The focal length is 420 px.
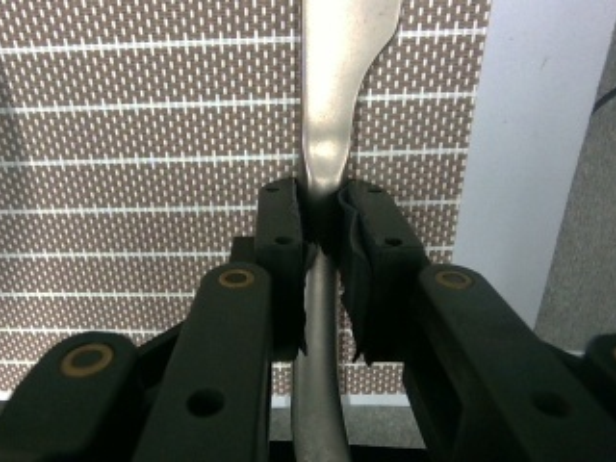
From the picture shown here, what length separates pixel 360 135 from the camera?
0.104m

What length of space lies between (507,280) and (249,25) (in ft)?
0.320

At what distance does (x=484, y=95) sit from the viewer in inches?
3.94

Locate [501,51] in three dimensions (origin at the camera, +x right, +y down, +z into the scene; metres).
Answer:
(0.044, -0.041, 0.096)

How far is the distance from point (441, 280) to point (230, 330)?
3.7 centimetres

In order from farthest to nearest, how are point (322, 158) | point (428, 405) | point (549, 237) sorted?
point (549, 237), point (322, 158), point (428, 405)

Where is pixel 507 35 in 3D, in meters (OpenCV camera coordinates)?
(0.044, -0.044, 0.095)

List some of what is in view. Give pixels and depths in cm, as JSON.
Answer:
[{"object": "metal knife", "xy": [345, 58], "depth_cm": 8.7}, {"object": "striped placemat", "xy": [76, 145], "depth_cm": 10.1}]

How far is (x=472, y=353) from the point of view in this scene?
57 millimetres

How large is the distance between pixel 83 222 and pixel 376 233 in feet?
0.259

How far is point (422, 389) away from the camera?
0.076 metres

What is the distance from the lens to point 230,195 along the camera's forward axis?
108mm

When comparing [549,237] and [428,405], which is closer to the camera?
[428,405]

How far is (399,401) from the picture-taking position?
142 mm

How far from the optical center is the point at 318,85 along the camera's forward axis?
0.090 m

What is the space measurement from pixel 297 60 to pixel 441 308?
0.209 ft

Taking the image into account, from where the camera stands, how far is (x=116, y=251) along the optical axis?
0.112 metres
